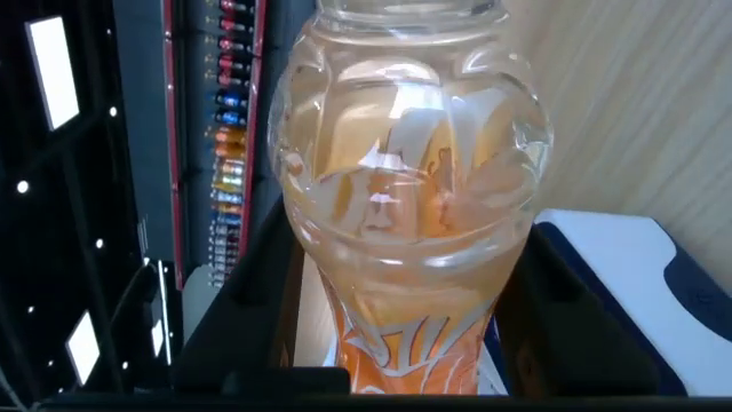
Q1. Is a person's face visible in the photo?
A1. No, it is not.

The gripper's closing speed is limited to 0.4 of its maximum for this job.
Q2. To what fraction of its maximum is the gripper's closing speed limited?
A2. The gripper's closing speed is limited to 0.4 of its maximum.

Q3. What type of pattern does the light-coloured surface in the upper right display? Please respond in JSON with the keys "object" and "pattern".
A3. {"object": "light-coloured surface", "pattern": "wood grain"}

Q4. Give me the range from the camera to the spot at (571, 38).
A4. About 25.7 centimeters.

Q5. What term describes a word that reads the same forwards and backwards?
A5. A palindrome.

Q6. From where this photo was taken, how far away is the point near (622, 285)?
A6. 14.7 centimeters, roughly.

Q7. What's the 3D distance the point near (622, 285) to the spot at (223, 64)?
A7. The distance is about 171.8 centimeters.

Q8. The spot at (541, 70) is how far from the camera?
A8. 28.5 centimeters or so.

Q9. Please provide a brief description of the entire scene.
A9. A clear plastic bottle with an orange label is positioned between the dark fingers of a gripper, above a light wood-grain surface. A white and dark blue object lies beside it. In the background are shelving with a row of colourful items and a dark ceiling with bright lights.

